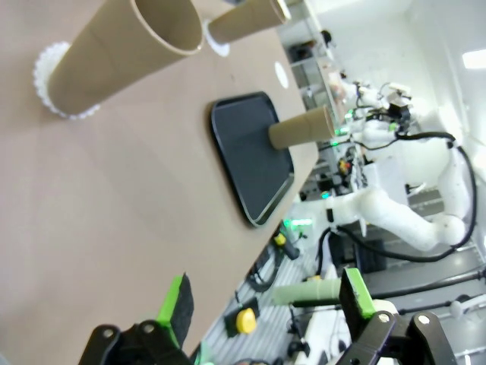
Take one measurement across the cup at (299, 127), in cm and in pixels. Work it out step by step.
Physical size ≈ 7.0 cm
Edges: (297, 116), (304, 143)
Apparent size = √((304 − 297)² + (143 − 116)²) = 28 px
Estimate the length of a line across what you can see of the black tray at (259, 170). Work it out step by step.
Physical size ≈ 26.2 cm
Edges: (235, 97), (274, 210)
Apparent size = √((274 − 235)² + (210 − 97)²) = 120 px
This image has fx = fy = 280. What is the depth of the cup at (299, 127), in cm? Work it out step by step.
Depth = focal length × physical size / apparent size = 280 × 7.0 / 28 = 70.0 cm
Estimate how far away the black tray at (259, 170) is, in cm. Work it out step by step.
Depth = focal length × physical size / apparent size = 280 × 26.2 / 120 = 61.1 cm
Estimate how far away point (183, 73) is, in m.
0.443
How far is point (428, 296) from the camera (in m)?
2.872
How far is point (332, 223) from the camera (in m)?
1.024
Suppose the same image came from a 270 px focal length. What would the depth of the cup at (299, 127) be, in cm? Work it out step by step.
Depth = focal length × physical size / apparent size = 270 × 7.0 / 28 = 67.5 cm
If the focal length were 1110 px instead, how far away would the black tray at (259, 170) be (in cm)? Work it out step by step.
Depth = focal length × physical size / apparent size = 1110 × 26.2 / 120 = 242.3 cm
